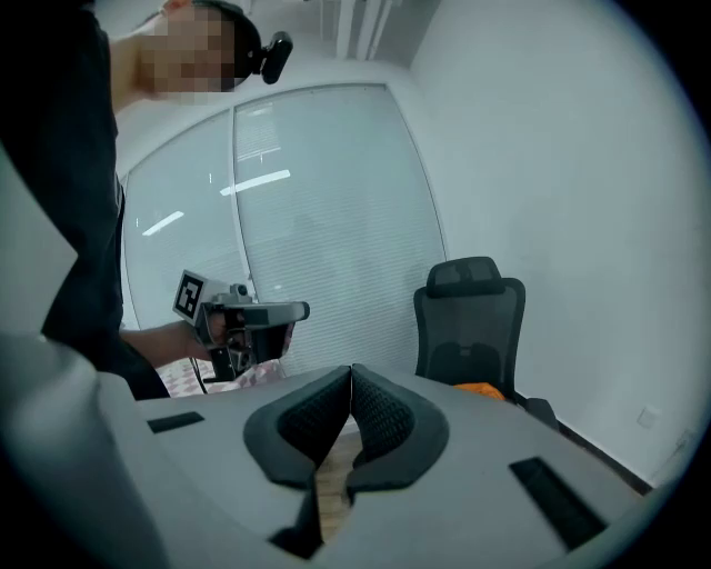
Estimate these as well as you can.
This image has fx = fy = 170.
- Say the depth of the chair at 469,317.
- Roughly 0.68m.
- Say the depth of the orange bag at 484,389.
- Roughly 0.47m.
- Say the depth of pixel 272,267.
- Roughly 0.81m.
